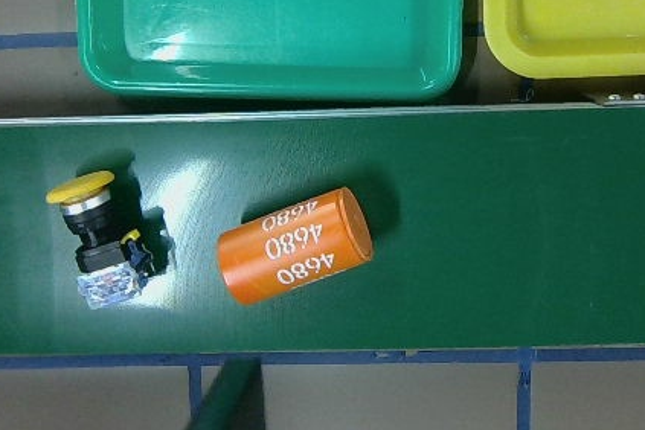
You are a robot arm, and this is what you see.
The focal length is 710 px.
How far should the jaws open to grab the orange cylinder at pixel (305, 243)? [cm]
4.4 cm
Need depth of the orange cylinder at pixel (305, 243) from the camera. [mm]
407 mm
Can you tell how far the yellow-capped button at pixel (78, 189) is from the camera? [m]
0.416 m
